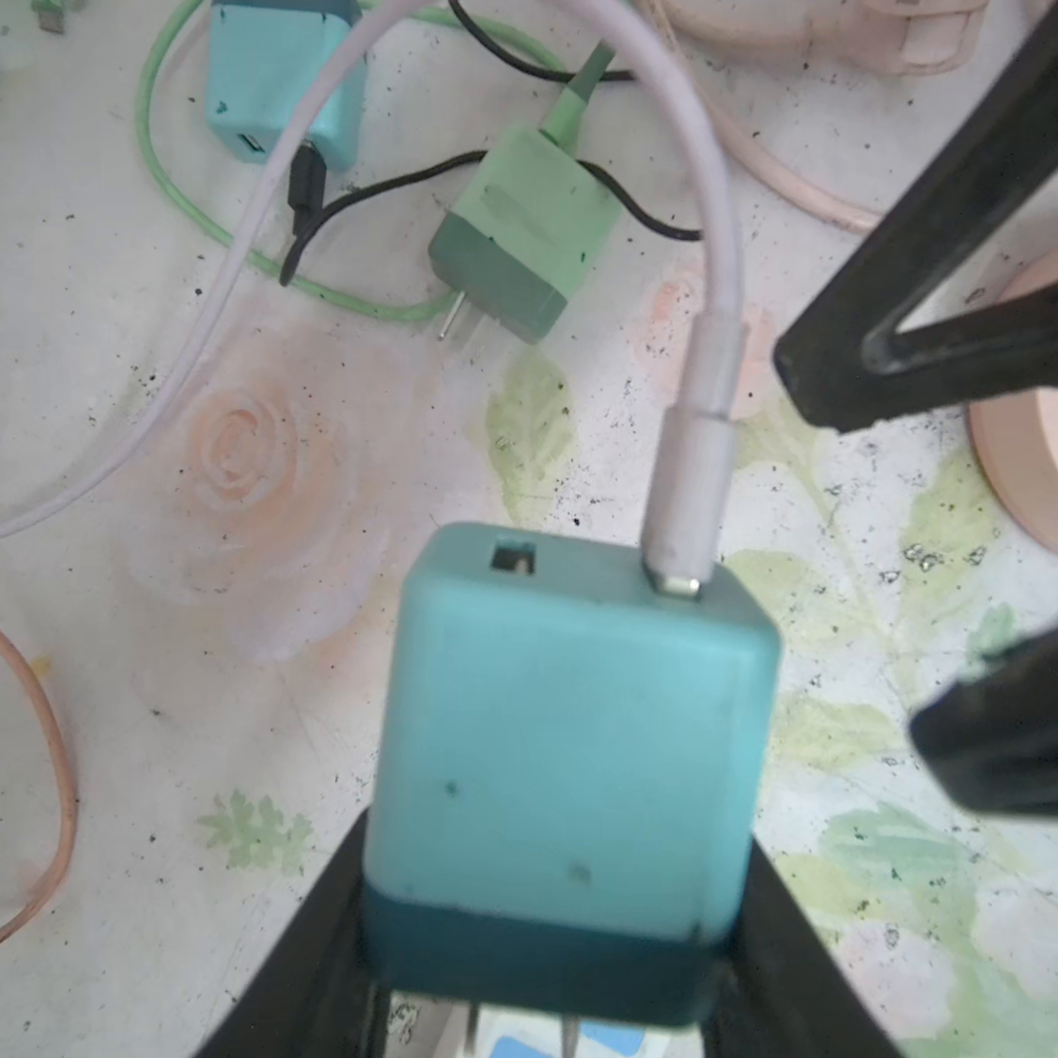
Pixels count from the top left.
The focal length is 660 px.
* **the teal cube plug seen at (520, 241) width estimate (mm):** 40
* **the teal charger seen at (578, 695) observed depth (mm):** 65
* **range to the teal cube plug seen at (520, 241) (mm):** 184
